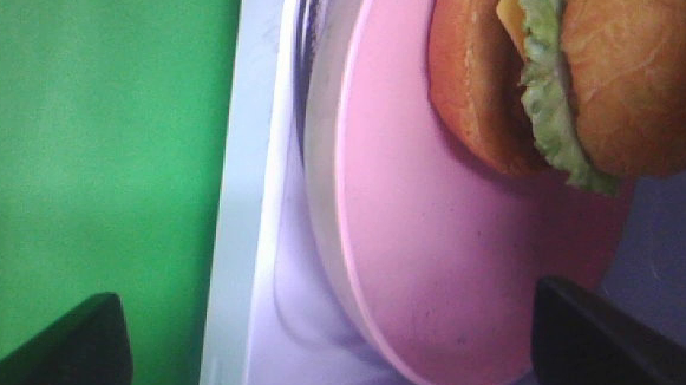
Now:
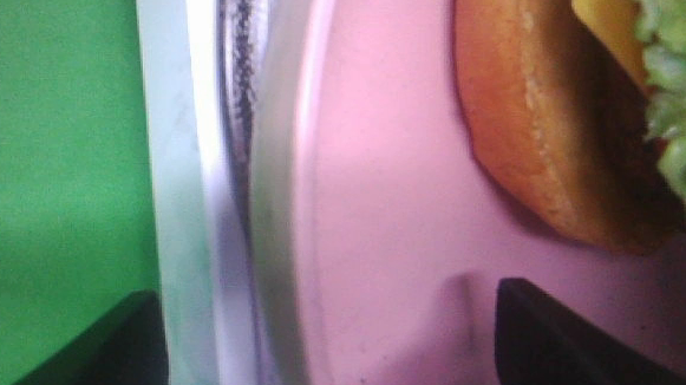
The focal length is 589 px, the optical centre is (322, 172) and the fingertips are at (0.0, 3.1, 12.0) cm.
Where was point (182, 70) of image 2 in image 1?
[276, 5]
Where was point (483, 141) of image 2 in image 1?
[437, 86]
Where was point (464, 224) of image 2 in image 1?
[420, 140]
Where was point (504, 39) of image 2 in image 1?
[459, 24]
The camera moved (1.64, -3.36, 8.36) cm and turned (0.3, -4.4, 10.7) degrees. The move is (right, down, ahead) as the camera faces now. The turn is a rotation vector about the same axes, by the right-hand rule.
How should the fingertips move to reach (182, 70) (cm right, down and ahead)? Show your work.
Same point in image 1: (276, 5)
Lens distortion: small
Corrected for the turn = (276, 5) rotated by (-0.3, 4.4, -10.7) degrees = (291, 16)
Parallax in x = 291 - 182 = 109 px
Pixels from centre = 291 - 322 = -31 px
Depth = (focal length * move right - pixels from centre * move ahead) / parallax = (589 * 1.64 - (-31) * 8.36) / 109 = (965.96 - (-259.16)) / 109 = 1225.12 / 109 = 11.2 cm
Right of the camera = (x - centre x) * depth / focal length = (182 - 322) * 11.2 / 589 = -2.7 cm
Down from the camera = (y - centre y) * depth / focal length = (70 - 172) * 11.2 / 589 = -1.9 cm
From the fingertips = (right, down, depth) - fingertips = (-2.7, -1.9, 11.2) - (0.0, 3.1, 12.0) = (-2.7, -5.0, -0.8) cm
Would the fingertips close on that exact spot? no
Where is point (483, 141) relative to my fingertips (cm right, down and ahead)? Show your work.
Same point in image 1: (437, 86)
Lens distortion: small
Corrected for the turn = (437, 86) rotated by (-0.3, 4.4, -10.7) degrees = (466, 63)
Parallax in y = 63 - 141 = -78 px
Pixels from centre = 63 - 172 = -109 px
Depth = (focal length * move down - pixels from centre * move ahead) / parallax = (589 * (-3.36) - (-109) * 8.36) / (-78) = (-1979.04 - (-911.24)) / (-78) = -1067.8 / (-78) = 13.7 cm
Right of the camera = (x - centre x) * depth / focal length = (483 - 322) * 13.7 / 589 = 3.7 cm
Down from the camera = (y - centre y) * depth / focal length = (141 - 172) * 13.7 / 589 = -0.7 cm
From the fingertips = (right, down, depth) - fingertips = (3.7, -0.7, 13.7) - (0.0, 3.1, 12.0) = (3.7, -3.8, 1.7) cm
Would the fingertips close on that exact spot? no
